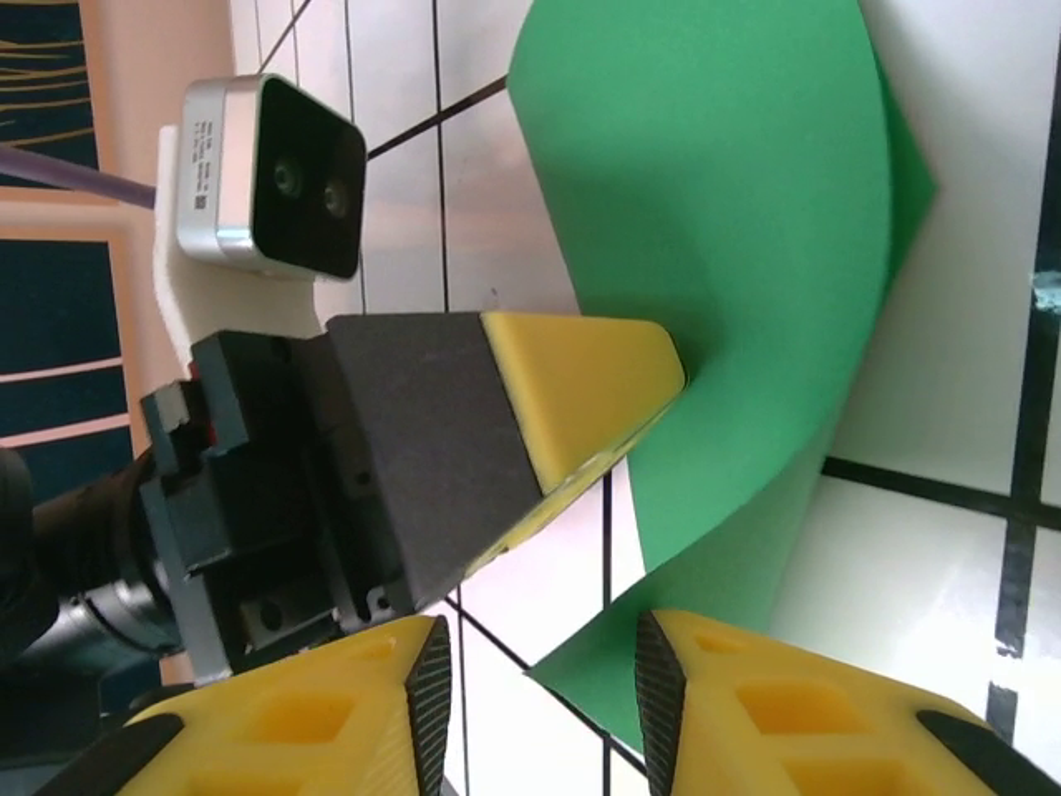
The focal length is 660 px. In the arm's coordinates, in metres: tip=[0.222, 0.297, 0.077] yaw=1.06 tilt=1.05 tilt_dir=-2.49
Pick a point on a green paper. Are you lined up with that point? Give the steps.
Green paper: pixel (705, 136)
Spot straight below the gripper: (832, 555)
Gap right in the image ≈ -0.030 m
Gap up in the image ≈ 0.085 m
Image right, in the arm's axes = (cos(yaw), sin(yaw)) = (cos(1.06), sin(1.06)) = (0.489, 0.872)
Image up, in the arm's axes = (-sin(yaw), cos(yaw)) = (-0.872, 0.489)
Move = gap right · image right + gap up · image up = -0.030 · (0.489, 0.872) + 0.085 · (-0.872, 0.489) = (-0.089, 0.015) m
Goal = tip + move = (0.222, 0.297) + (-0.089, 0.015) = (0.133, 0.312) m
Distance to move = √((-0.089)² + 0.015²) = 0.090 m
Lined up (within 0.02 m)? 0.090 ≥ 0.02, so no
